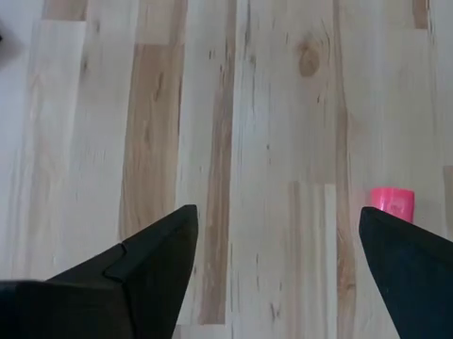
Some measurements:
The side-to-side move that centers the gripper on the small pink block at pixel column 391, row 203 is 9.3 cm to the right.
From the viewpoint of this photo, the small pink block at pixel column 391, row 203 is 22.6 cm away.
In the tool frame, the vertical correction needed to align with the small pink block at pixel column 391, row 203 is 4.4 cm down.
